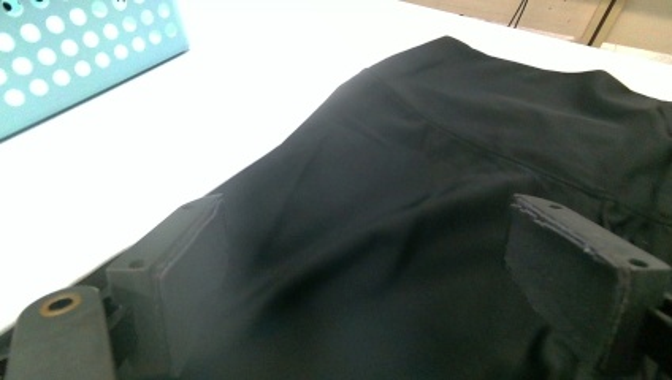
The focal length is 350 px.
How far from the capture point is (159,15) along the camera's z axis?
0.265 meters

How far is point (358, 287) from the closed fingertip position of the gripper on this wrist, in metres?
0.054

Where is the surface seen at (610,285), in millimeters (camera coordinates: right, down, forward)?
(52, 18, 64)

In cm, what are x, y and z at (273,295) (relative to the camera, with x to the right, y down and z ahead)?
(-2.7, 4.6, 15.2)

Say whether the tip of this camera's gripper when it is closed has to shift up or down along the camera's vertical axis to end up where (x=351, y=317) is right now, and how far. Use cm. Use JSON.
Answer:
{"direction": "down", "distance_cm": 4.5}

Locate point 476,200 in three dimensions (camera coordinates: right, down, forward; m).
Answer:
(0.074, 0.005, 0.180)

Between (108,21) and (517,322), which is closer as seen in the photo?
(517,322)

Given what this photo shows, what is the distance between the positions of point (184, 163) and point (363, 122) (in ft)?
0.380

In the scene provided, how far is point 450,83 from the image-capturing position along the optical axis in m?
0.252

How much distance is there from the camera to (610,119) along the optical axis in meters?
0.218

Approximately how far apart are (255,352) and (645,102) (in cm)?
28.7

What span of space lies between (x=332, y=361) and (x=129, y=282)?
95 millimetres

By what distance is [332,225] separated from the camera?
17.5 centimetres

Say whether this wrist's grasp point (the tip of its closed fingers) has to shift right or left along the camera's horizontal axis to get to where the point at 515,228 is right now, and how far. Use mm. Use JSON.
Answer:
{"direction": "right", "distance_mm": 38}

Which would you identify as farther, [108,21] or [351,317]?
[108,21]

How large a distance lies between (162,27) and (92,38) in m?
0.052

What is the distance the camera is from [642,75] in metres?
0.276

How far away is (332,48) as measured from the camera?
0.294 m

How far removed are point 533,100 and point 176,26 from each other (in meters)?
0.280

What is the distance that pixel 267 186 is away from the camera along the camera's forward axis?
195 millimetres

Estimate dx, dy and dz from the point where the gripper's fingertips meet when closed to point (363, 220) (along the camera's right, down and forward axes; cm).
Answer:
(0.6, 0.7, 6.4)

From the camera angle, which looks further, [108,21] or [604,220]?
[108,21]

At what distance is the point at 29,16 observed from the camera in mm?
208

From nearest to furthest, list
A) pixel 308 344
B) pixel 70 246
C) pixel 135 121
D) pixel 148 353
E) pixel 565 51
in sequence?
pixel 148 353
pixel 308 344
pixel 70 246
pixel 135 121
pixel 565 51

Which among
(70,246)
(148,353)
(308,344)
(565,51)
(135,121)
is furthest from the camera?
(565,51)

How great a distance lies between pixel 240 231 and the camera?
0.573 feet

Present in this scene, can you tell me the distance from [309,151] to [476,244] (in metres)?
0.108
